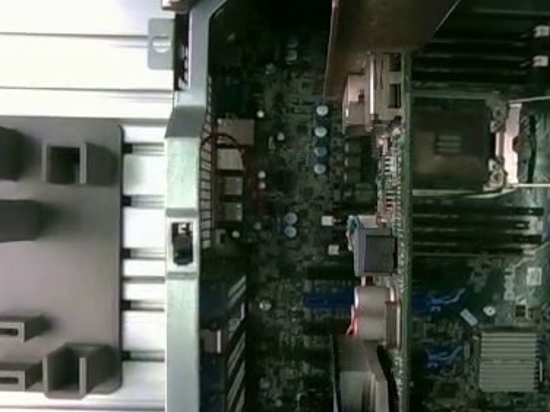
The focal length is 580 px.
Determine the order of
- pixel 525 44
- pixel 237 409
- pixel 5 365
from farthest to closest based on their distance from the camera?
pixel 5 365 → pixel 525 44 → pixel 237 409

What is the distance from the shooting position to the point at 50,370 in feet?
1.345

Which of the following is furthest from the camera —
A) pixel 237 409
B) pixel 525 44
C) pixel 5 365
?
pixel 5 365

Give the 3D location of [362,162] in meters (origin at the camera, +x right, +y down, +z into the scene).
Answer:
(0.063, -0.031, 0.414)

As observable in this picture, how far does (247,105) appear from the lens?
1.388 feet

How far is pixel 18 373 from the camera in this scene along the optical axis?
0.427 metres

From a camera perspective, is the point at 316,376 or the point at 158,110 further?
the point at 158,110

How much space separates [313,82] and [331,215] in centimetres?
9.6

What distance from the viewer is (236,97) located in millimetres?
421

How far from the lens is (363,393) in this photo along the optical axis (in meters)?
0.124

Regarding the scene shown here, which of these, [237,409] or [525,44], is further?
[525,44]

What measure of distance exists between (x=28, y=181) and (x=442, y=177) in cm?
30.8

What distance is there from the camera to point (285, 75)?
0.420 m

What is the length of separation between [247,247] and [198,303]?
15.0cm

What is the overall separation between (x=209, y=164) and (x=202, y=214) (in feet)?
0.253

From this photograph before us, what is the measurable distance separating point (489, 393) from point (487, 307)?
0.215 ft

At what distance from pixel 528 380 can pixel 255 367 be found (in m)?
0.203

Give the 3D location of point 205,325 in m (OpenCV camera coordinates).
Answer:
(-0.037, 0.065, 0.313)

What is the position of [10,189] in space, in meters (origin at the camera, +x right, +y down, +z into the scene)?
(-0.197, -0.012, 0.452)

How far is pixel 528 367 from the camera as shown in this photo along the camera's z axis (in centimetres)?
40.2

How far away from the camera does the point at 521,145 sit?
39.7 centimetres

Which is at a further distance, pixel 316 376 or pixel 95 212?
pixel 95 212

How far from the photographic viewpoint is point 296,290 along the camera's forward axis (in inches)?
16.53
